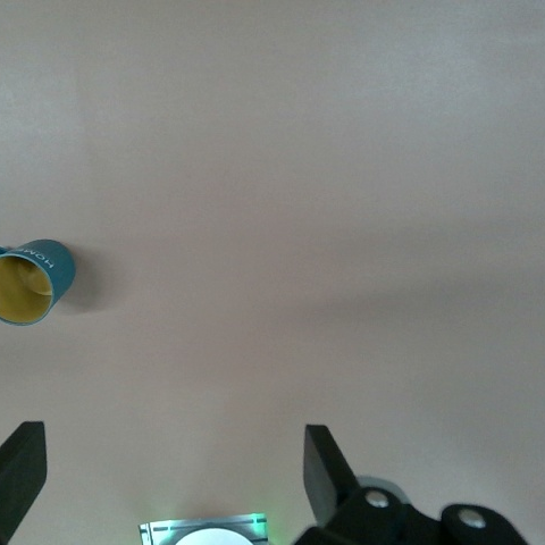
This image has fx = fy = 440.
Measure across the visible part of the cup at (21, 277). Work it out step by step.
Real size ≈ 8.7 cm
Opposite edges: (17, 247), (28, 324)
Size in the image = √((28 − 17)² + (324 − 247)²) = 78 px
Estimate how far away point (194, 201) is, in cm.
54.2
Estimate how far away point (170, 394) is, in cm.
61.5
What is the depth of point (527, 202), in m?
0.545
